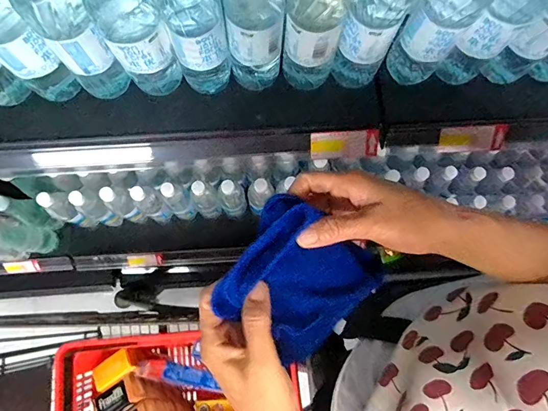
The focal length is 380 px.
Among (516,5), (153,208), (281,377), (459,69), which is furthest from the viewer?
(153,208)

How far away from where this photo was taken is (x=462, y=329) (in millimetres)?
355

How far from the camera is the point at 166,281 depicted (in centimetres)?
134.9

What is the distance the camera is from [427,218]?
300 mm

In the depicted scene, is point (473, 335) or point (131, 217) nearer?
point (473, 335)

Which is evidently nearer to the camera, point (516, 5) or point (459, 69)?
point (516, 5)

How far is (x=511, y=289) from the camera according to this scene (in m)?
0.341

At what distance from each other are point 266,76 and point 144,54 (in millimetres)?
157

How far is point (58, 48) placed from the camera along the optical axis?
39.6 centimetres

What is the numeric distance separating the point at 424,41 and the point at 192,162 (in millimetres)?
594

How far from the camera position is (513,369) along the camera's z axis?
0.285m

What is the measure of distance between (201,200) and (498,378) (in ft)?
2.409

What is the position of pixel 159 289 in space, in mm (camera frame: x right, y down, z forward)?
(-415, 304, 1368)

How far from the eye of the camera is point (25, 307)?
55.81 inches

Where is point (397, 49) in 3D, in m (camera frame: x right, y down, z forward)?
(0.160, -0.202, 0.490)

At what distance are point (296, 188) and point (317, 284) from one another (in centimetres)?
8.6

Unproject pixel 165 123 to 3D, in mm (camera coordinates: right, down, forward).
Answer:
(-222, -167, 769)

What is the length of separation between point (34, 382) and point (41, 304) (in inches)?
28.49

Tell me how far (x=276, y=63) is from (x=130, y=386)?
2.256 ft

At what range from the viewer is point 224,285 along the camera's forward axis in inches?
12.29

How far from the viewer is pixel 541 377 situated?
0.261m

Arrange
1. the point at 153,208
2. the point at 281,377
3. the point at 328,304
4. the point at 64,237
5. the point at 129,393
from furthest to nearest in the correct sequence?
the point at 64,237, the point at 153,208, the point at 129,393, the point at 328,304, the point at 281,377

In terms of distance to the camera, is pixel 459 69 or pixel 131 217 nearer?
pixel 459 69
